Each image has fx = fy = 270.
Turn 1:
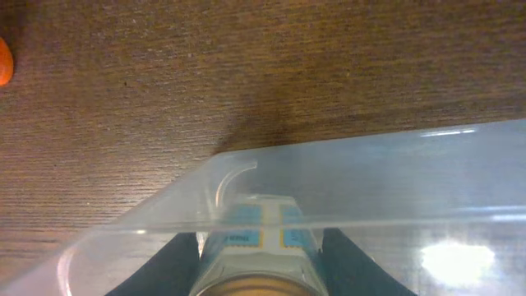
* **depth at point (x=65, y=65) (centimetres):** 12.5
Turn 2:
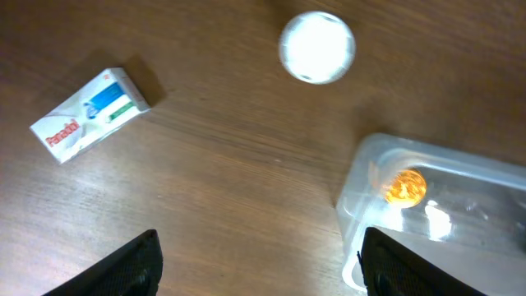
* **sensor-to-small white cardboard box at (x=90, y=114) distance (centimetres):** 27.4
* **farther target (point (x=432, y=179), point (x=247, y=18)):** point (x=432, y=179)
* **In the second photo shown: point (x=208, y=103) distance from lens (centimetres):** 28.8
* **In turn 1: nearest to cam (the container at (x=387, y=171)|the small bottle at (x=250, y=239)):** small bottle
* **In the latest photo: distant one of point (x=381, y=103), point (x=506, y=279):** point (x=506, y=279)
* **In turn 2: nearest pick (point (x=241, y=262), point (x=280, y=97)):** point (x=280, y=97)
